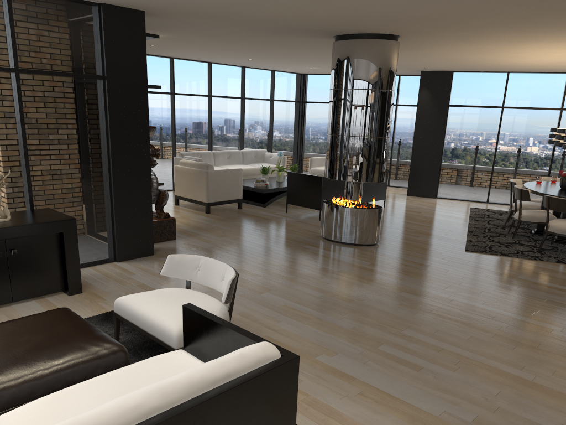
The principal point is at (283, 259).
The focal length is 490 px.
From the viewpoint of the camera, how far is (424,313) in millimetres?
4595

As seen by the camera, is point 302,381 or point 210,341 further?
point 302,381

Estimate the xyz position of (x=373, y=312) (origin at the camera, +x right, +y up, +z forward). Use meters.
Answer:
(0.84, -0.50, 4.56)

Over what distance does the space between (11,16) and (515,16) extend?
474 centimetres

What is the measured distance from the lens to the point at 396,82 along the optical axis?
12058 mm

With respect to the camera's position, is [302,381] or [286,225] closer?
[302,381]

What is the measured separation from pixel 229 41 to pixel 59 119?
11.0 feet

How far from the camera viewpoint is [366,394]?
10.6 feet

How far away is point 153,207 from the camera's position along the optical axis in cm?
886

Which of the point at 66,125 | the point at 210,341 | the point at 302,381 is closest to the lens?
the point at 210,341

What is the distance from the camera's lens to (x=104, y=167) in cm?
543

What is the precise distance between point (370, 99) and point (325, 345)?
3720mm

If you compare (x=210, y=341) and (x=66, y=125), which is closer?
(x=210, y=341)

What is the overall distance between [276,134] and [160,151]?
6.80 m

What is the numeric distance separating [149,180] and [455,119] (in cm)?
759

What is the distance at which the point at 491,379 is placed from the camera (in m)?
3.48

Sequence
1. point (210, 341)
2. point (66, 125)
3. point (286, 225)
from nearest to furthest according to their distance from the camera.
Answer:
point (210, 341) < point (66, 125) < point (286, 225)

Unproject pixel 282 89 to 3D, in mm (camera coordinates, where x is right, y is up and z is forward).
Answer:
(-7, 4336, 12504)

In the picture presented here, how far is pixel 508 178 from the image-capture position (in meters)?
10.6

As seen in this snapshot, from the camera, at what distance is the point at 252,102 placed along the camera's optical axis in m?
11.9

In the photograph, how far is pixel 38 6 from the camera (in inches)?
181

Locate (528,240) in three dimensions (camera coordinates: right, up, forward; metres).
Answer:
(3.76, 0.28, 7.48)

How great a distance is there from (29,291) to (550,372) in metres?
4.41
